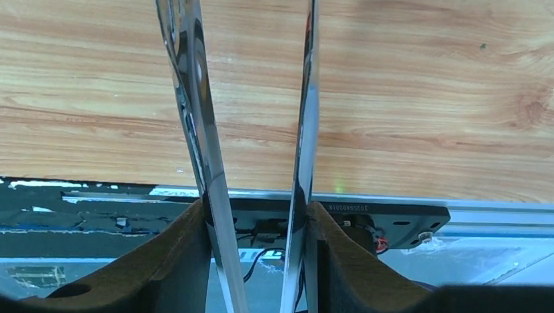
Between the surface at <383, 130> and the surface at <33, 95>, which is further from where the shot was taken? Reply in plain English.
Checking the surface at <33, 95> against the surface at <383, 130>, the farther from the camera turns out to be the surface at <383, 130>.

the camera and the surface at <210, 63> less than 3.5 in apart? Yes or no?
No.

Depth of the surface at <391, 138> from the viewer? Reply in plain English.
Seen from the camera, the surface at <391, 138> lies at a depth of 11.0 in.

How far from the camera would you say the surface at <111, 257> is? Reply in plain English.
The estimated depth of the surface at <111, 257> from the camera is 14.9 in.

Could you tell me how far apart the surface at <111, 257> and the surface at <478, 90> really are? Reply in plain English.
The segment joining the surface at <111, 257> and the surface at <478, 90> has a length of 12.6 in.

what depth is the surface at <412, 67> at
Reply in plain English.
In camera coordinates, the surface at <412, 67> has a depth of 9.0 in.

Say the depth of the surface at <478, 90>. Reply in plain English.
The surface at <478, 90> sits 9.8 in from the camera.

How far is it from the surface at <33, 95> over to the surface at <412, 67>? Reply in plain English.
The segment joining the surface at <33, 95> and the surface at <412, 67> has a length of 7.7 in.

